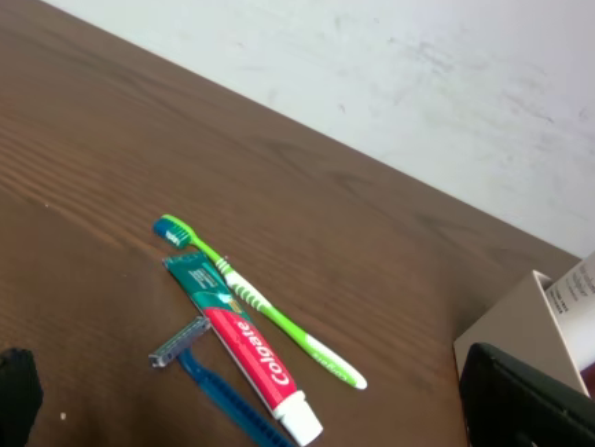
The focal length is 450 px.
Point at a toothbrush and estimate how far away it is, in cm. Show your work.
Pixel: (171, 229)
Edge pixels: (160, 219), (366, 384)
Span in the image = √((366 − 160)² + (384 − 219)²) = 264 px
Actual span ≈ 18.3 cm
Depth = focal length × actual span ÷ span in the image = 450 × 18.3 ÷ 264 = 31.2 cm
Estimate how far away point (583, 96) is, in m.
0.504
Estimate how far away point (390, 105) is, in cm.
55.9
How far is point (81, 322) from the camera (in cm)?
25.8
